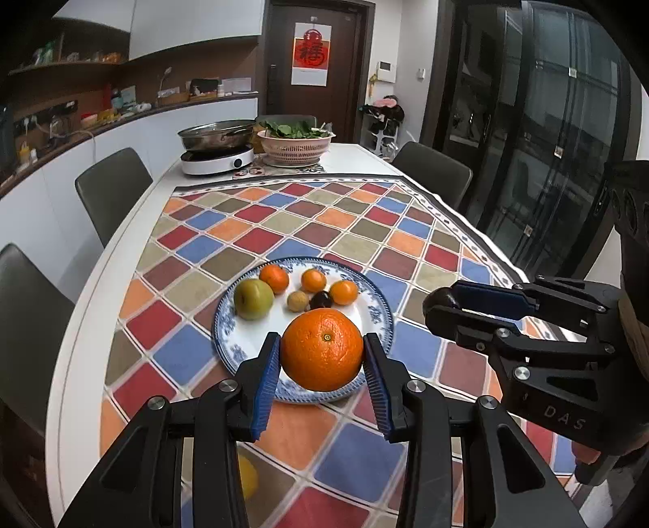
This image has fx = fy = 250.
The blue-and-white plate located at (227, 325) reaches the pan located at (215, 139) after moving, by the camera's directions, 0.194m to the left, 0.449m up and 0.314m forward.
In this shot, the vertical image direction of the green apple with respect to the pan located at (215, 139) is down.
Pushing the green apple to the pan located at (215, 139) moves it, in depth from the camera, farther
